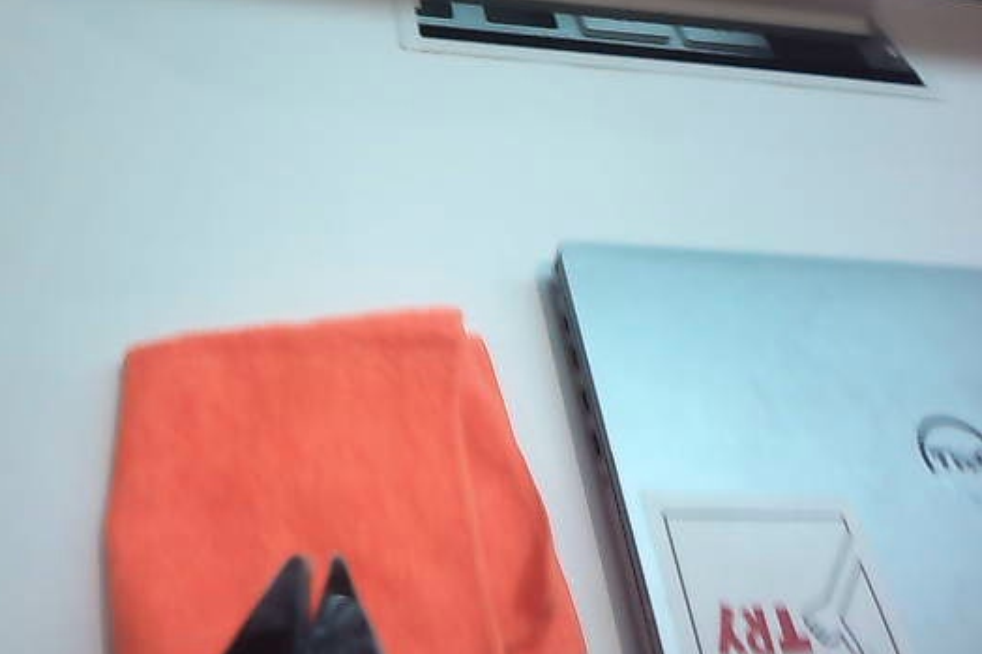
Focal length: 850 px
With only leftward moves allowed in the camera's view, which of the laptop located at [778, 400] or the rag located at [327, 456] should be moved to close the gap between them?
The laptop.
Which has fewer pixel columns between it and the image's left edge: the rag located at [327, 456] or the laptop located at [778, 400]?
The rag.
